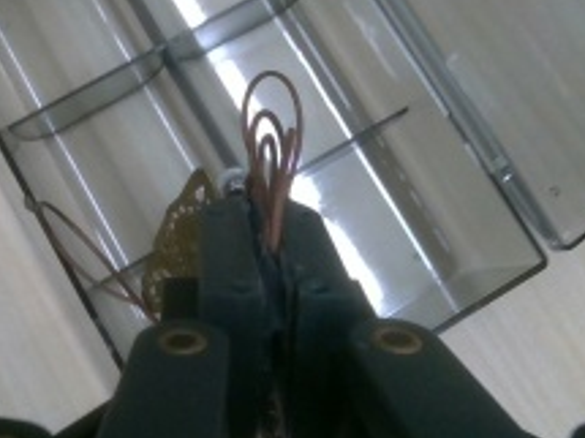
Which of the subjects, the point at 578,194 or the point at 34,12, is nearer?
the point at 34,12

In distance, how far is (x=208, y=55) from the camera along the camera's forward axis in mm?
217

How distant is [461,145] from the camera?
23.2cm

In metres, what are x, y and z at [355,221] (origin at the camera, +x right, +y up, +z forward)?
(0.021, -0.001, 0.221)

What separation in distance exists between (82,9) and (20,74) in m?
0.034

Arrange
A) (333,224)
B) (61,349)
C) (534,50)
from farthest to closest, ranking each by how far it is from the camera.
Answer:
(534,50) → (333,224) → (61,349)

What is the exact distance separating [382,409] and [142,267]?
0.151 m

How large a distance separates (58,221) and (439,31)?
161 millimetres

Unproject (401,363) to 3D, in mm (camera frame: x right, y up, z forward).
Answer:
(12, -17, 71)

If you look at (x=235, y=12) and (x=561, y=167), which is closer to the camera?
(x=235, y=12)

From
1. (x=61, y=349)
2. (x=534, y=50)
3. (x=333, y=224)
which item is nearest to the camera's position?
(x=61, y=349)

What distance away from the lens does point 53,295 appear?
198mm

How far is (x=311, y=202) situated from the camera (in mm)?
219

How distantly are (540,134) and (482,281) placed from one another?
60 mm

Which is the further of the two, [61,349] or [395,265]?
[395,265]

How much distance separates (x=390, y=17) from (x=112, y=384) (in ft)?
0.559

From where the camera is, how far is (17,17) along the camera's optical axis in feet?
0.679

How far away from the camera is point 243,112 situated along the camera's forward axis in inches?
8.48

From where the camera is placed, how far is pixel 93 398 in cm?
19.7

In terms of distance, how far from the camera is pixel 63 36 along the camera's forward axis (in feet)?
0.687

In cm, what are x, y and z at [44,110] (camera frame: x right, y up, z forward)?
(-8.1, 3.6, 18.3)

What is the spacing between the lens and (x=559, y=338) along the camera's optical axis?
232mm

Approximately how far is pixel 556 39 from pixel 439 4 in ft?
0.155
